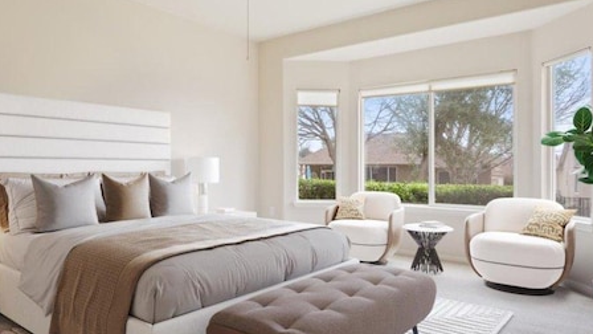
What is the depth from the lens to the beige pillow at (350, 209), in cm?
511.7
